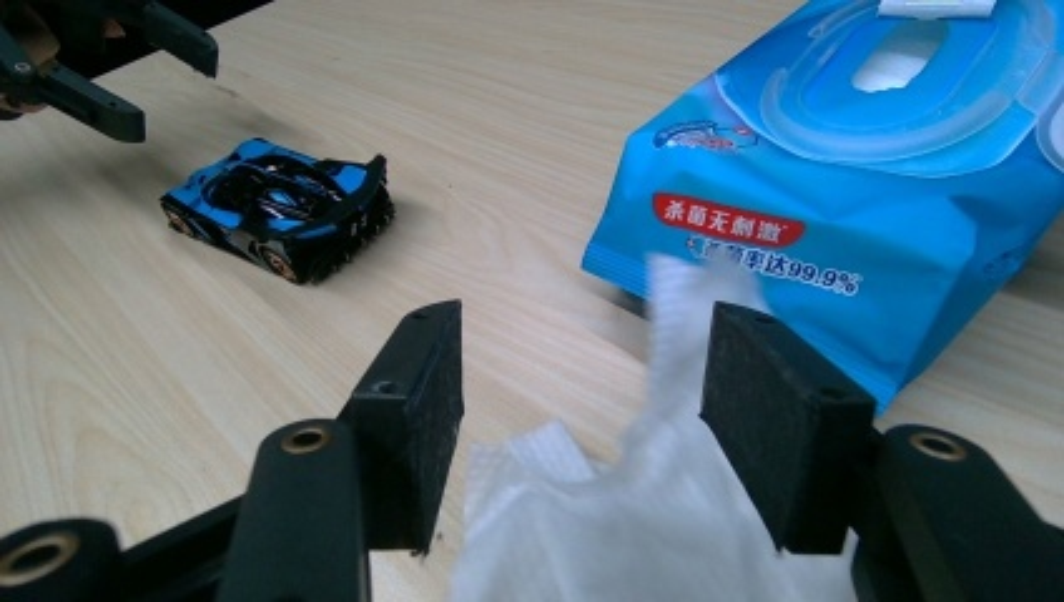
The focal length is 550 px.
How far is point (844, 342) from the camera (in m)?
0.154
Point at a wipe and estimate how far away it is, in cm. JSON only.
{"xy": [628, 502], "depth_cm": 15.9}
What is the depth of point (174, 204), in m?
0.282
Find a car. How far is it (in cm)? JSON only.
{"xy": [277, 206], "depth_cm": 25.6}
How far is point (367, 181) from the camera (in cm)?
25.6
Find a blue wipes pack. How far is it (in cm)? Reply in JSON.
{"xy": [856, 164], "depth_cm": 16.6}
